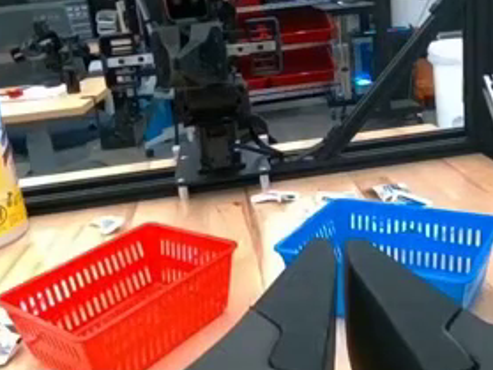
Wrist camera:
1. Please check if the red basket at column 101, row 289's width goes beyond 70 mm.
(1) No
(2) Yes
(2) Yes
